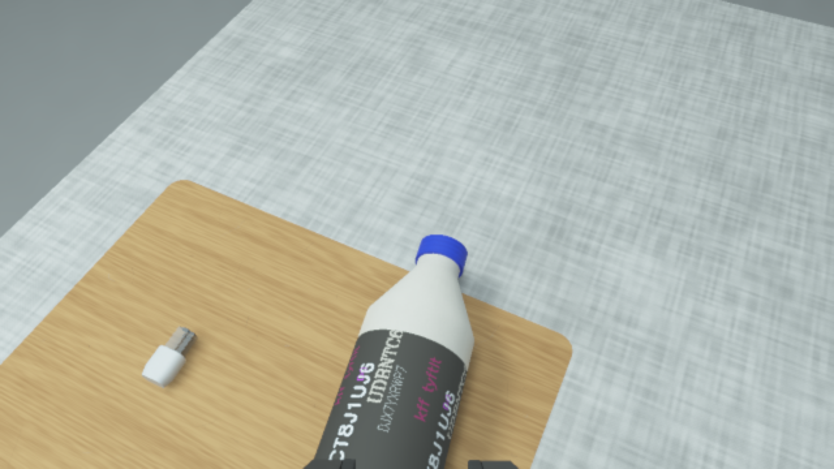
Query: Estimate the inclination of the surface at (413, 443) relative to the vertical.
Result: 58°
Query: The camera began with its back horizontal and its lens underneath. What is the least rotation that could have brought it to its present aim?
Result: 36°
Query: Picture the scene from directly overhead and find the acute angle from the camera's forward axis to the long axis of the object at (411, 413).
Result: 16°
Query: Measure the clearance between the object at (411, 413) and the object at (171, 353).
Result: 10.3 cm
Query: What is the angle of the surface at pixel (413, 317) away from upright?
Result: 89°
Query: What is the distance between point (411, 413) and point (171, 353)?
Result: 15.8 cm
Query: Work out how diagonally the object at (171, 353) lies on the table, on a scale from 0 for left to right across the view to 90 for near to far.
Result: 66°
